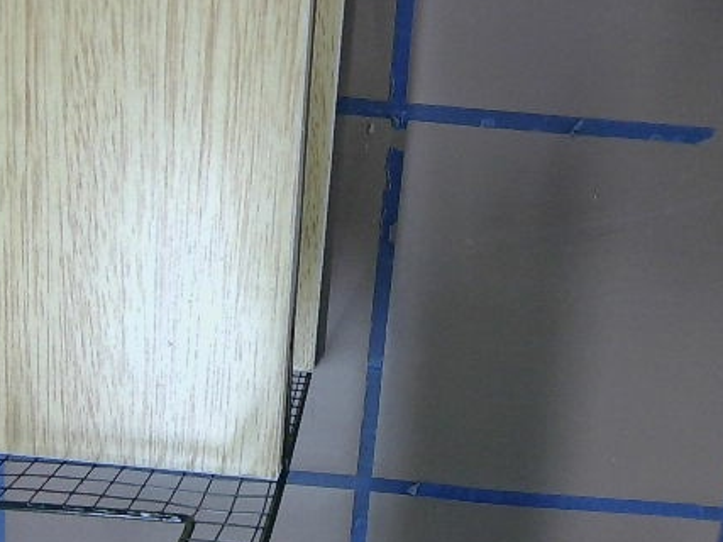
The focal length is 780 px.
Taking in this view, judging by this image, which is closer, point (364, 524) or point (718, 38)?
point (718, 38)

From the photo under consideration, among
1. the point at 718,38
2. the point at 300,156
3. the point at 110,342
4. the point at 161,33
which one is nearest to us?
the point at 161,33

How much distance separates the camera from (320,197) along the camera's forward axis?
1.488 ft

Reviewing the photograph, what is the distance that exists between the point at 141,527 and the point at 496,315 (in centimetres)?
27.4

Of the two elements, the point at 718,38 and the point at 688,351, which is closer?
the point at 718,38

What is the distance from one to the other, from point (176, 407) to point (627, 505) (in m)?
0.314

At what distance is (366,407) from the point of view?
49.9 cm

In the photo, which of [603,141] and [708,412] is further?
[708,412]

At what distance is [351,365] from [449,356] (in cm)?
6.2

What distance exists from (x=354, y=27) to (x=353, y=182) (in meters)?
0.088

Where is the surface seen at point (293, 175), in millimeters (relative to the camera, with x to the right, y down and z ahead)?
(-30, -43, 351)

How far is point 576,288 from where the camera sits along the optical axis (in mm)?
480

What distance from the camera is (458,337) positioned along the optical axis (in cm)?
48.8

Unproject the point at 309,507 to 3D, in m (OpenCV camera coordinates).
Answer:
(-0.035, 0.156, 0.514)

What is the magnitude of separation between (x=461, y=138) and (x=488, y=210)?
4.6 centimetres

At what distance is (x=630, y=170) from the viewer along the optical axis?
1.526ft

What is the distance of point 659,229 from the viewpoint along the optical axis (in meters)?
0.472

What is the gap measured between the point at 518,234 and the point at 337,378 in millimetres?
144

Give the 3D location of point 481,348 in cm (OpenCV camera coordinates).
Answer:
(7.5, 4.8, 48.9)

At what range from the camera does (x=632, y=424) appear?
0.497 metres

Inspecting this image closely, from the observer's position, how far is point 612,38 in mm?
451

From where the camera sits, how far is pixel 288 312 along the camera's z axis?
36.7 cm

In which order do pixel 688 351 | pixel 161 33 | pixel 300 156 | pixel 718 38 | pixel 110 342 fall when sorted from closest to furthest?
pixel 161 33, pixel 110 342, pixel 300 156, pixel 718 38, pixel 688 351
